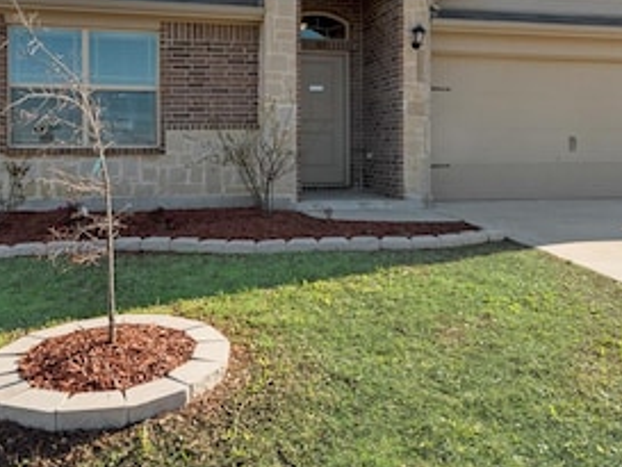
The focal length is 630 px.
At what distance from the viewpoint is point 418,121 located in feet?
28.8

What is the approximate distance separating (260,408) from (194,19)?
6539 mm

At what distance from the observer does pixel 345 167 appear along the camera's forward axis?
10.5 metres

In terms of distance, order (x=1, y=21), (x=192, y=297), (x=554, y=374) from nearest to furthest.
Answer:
(x=554, y=374)
(x=192, y=297)
(x=1, y=21)

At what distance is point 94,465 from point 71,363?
0.80 m

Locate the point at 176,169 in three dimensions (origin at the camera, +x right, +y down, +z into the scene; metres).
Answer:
(-1.87, -0.93, 8.70)

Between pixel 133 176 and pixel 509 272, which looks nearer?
pixel 509 272

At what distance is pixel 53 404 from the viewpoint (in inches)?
120

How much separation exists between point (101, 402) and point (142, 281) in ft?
7.84

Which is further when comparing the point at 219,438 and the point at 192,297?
the point at 192,297

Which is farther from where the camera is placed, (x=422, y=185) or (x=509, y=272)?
(x=422, y=185)

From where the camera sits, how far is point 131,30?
832cm

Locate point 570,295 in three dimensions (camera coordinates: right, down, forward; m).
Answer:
(2.03, 0.45, 4.95)

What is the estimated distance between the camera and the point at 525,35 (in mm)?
9497

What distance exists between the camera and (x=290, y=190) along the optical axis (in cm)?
859

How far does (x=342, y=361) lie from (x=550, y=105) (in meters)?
7.86

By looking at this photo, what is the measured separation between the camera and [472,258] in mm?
6175

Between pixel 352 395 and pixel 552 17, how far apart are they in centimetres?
857

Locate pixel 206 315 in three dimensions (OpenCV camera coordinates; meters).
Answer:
(-0.73, 0.55, 4.50)

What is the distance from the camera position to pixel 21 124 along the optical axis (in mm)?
8283

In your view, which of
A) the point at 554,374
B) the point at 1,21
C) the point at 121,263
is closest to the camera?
the point at 554,374

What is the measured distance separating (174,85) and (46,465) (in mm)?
6499

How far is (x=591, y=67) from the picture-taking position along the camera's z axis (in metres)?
10.1
